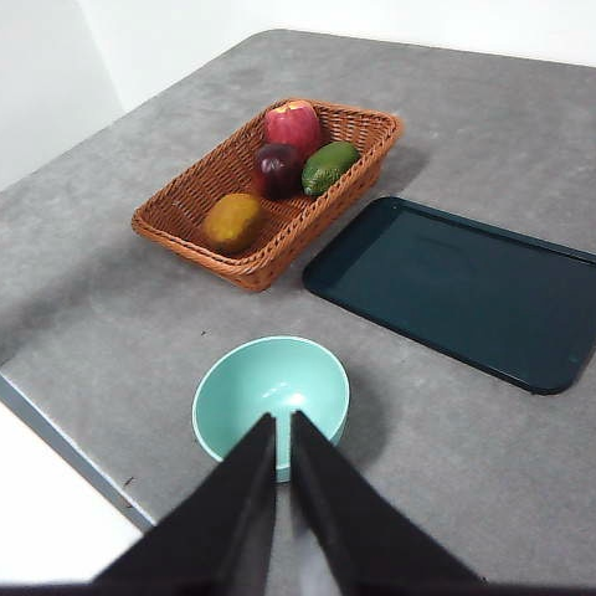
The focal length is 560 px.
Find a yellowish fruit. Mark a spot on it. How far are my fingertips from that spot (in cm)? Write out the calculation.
Where the fingertips would meet: pixel (285, 431), depth ≈ 12.3 cm
Yellowish fruit: pixel (231, 222), depth ≈ 56.7 cm
Forward = object depth − fingertip depth = 56.7 − 12.3 = 44.4 cm
Right of the fingertips ≈ -5.1 cm
Down from the fingertips ≈ -10.5 cm
Total distance = √(forward² + right² + down²) = √(44.4² + (-5.1)² + (-10.5)²) = 45.9 cm
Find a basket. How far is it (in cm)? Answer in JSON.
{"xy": [185, 222], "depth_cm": 65.4}
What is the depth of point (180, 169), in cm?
77.9
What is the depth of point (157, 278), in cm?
62.7
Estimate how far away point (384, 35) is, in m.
0.929
